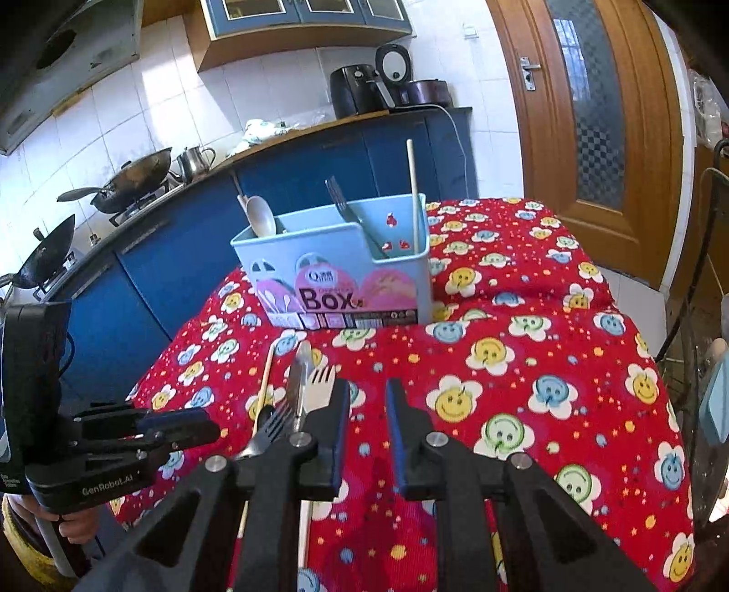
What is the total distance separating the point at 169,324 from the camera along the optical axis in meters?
0.636

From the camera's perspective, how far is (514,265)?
0.282 meters

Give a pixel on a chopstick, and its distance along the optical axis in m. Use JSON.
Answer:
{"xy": [414, 195], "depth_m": 0.235}

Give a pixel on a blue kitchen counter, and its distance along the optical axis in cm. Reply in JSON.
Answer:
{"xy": [273, 181], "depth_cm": 69.9}

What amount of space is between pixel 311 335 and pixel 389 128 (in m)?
0.953

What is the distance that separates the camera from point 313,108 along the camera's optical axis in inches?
43.60

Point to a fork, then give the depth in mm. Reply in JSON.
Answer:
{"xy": [339, 200], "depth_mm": 244}

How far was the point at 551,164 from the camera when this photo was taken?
3.179 ft

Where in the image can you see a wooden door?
[592,114]

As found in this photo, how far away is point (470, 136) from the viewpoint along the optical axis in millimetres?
1211

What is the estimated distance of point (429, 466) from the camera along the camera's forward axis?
72mm

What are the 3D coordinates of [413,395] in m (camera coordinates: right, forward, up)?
(0.035, 0.197, -0.058)

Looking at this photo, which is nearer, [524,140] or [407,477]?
[407,477]

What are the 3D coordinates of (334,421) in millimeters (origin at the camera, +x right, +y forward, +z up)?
(-11, 91, -36)

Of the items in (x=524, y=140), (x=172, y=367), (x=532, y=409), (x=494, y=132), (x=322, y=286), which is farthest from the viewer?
(x=494, y=132)

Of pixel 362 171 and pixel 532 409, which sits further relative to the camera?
pixel 362 171

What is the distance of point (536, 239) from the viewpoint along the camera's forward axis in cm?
31.9

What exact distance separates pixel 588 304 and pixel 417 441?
0.278m

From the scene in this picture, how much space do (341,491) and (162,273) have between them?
2.312 ft

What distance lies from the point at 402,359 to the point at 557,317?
148 millimetres

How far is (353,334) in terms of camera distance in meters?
0.269
